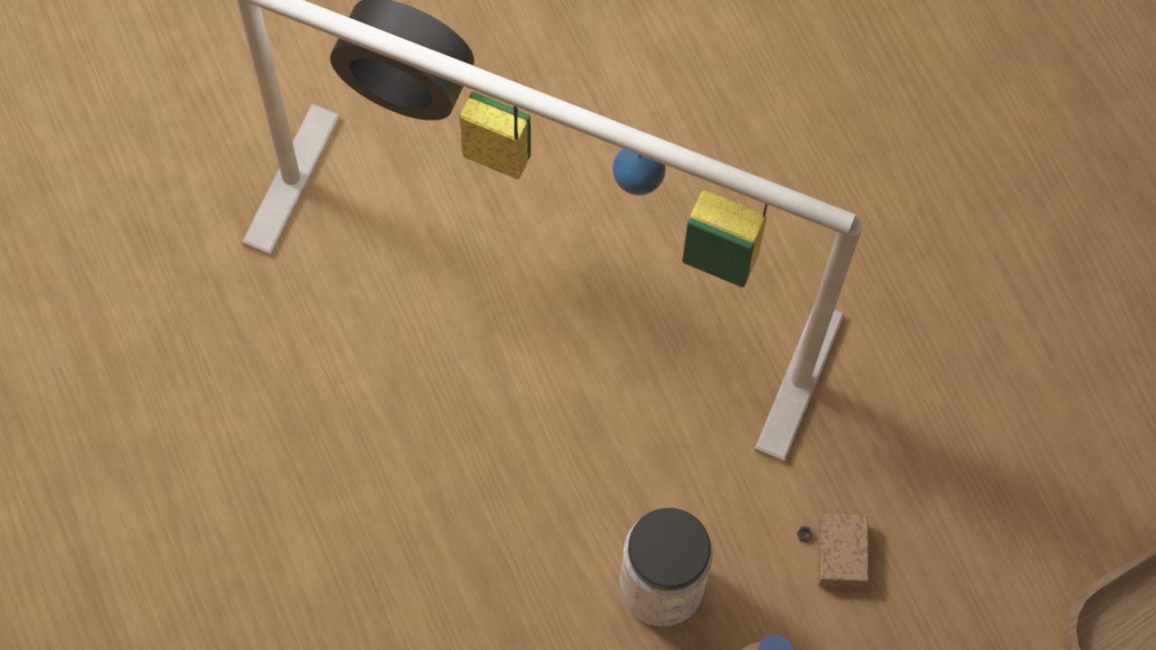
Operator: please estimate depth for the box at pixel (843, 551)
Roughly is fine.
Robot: 2.1 meters
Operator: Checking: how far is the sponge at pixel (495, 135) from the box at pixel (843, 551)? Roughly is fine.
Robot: 0.5 meters
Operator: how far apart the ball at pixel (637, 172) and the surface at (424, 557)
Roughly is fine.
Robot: 0.5 meters
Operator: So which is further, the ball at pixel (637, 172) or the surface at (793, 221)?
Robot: the surface at (793, 221)
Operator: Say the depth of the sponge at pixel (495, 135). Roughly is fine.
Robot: 2.0 meters
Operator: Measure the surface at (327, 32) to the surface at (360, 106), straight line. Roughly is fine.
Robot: 0.4 meters
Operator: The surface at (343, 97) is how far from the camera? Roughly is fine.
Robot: 2.3 meters
